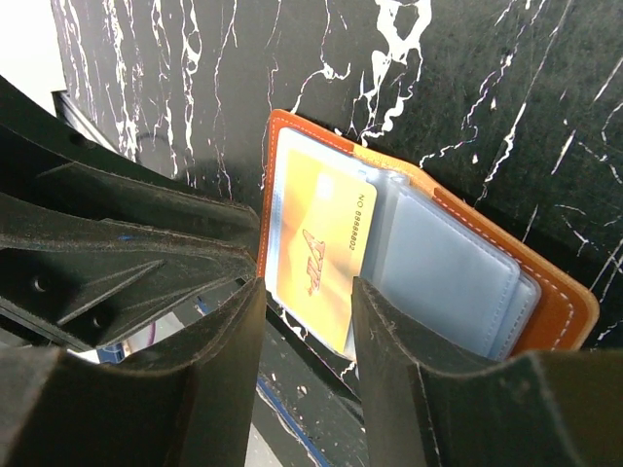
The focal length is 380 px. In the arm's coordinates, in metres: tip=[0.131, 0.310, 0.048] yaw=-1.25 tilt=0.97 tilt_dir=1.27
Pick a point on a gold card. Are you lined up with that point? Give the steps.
Gold card: at (316, 243)
Going straight down, the gripper lands at: (347, 272)
Gap right in the picture ≈ -0.020 m
Gap up in the picture ≈ 0.007 m
Picture right, in the arm's axes = (cos(yaw), sin(yaw)) = (cos(-1.25), sin(-1.25)) = (0.315, -0.949)
Picture up, in the arm's axes = (-sin(yaw), cos(yaw)) = (0.949, 0.315)
Move = gap right * picture right + gap up * picture up = -0.020 * (0.315, -0.949) + 0.007 * (0.949, 0.315) = (0.000, 0.021) m
New position = tip + move = (0.131, 0.310) + (0.000, 0.021) = (0.131, 0.331) m
Length of the move = sqrt(0.000^2 + 0.021^2) = 0.021 m
Lined up (within 0.02 m)? 0.021 >= 0.02, so no
